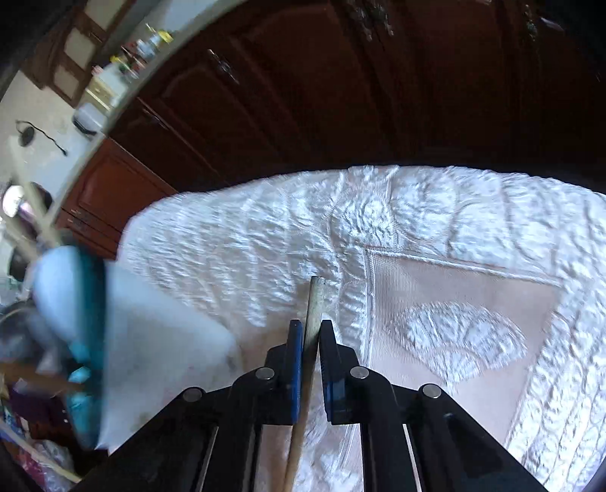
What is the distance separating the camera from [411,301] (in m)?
0.102

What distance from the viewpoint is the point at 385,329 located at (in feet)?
0.365

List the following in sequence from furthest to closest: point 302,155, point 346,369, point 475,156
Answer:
point 302,155 > point 475,156 > point 346,369

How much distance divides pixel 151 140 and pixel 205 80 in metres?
0.453

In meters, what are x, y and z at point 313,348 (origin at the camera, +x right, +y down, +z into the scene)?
(0.004, 0.039, 0.111)

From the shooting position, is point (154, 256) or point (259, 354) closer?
point (259, 354)

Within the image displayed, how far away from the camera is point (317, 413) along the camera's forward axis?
0.121 metres

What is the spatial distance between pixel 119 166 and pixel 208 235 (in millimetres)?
1170

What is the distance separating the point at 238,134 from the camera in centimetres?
72.9

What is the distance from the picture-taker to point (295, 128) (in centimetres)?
67.3

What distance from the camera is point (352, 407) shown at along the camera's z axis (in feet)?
0.224

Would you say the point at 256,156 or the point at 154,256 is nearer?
the point at 154,256

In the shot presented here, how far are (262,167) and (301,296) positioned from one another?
35.20 inches

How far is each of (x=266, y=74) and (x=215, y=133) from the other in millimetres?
340

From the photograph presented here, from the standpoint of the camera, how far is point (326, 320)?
0.119 metres

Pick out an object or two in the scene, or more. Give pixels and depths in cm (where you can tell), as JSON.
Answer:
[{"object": "chopstick", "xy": [309, 363], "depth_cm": 11.0}, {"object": "cup", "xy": [81, 340]}]

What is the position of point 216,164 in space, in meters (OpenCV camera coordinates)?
(-0.389, -0.462, 0.903)

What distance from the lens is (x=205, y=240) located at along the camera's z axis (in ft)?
0.539
